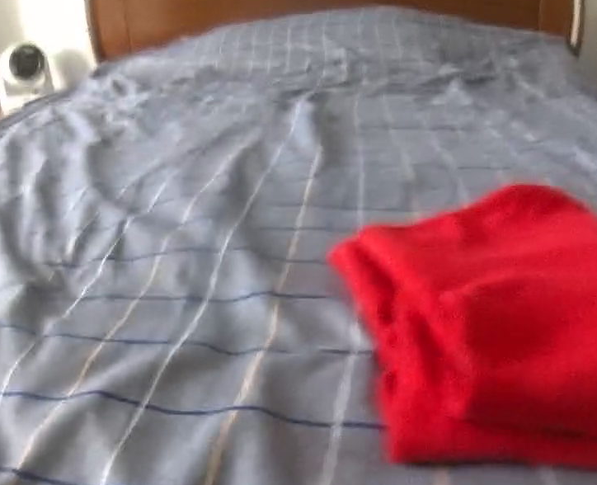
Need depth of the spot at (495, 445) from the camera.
Approx. 191 millimetres

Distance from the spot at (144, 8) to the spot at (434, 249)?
Approx. 1832 millimetres

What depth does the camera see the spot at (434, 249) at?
Approx. 304 millimetres

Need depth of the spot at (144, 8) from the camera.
Approx. 1748 millimetres

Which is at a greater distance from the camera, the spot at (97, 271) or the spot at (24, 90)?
The spot at (24, 90)

